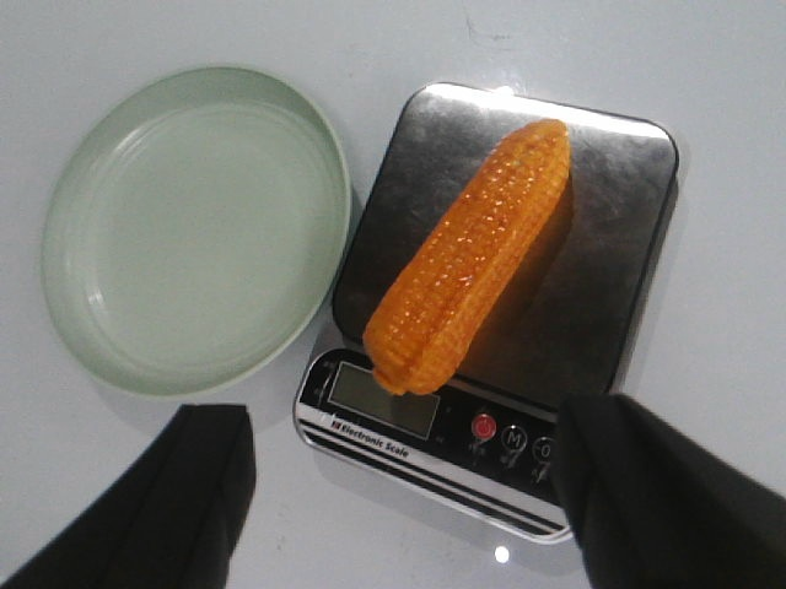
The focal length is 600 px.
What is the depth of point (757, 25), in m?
0.321
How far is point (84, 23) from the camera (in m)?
0.443
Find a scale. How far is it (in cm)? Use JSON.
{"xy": [470, 444], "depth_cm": 28.4}
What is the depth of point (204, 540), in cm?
8.1
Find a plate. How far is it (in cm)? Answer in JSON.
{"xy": [198, 220], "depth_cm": 36.9}
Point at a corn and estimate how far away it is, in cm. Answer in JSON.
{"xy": [426, 319], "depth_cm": 24.8}
